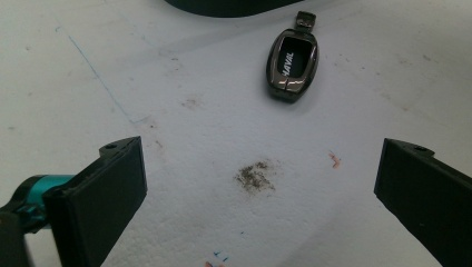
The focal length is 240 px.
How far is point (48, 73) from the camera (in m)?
0.187
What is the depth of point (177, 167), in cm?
14.8
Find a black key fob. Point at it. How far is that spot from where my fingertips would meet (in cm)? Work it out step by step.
Where the fingertips would meet: at (256, 149), depth ≈ 11.4 cm
Black key fob: at (292, 62), depth ≈ 20.8 cm
Forward = object depth - fingertip depth = 20.8 - 11.4 = 9.4 cm
Right of the fingertips ≈ 3.9 cm
Down from the fingertips ≈ -6.8 cm
Distance = √(forward² + right² + down²) = √(9.4² + 3.9² + (-6.8)²) = 12.2 cm
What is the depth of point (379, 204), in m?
0.145
